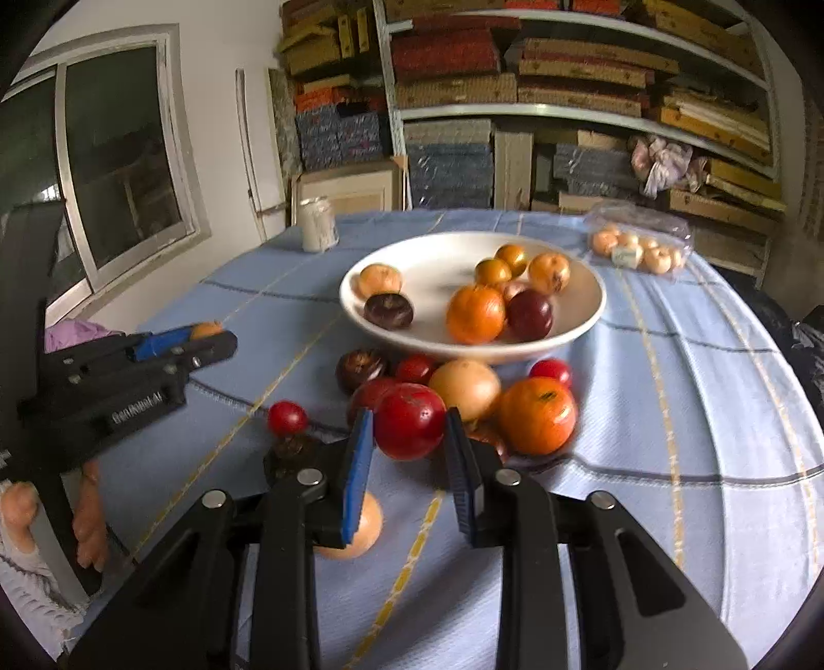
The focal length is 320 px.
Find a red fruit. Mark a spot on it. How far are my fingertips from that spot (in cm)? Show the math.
Where the fingertips would meet: pixel (410, 426), depth ≈ 12.9 cm
Red fruit: pixel (409, 428), depth ≈ 11.8 cm
Forward = object depth - fingertip depth = 11.8 - 12.9 = -1.1 cm
Right of the fingertips ≈ -0.1 cm
Down from the fingertips ≈ -0.3 cm
Straight-line distance = √(forward² + right² + down²) = √((-1.1)² + (-0.1)² + (-0.3)²) = 1.1 cm
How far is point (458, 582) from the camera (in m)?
0.117
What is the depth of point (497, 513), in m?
0.069
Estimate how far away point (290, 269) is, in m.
0.470
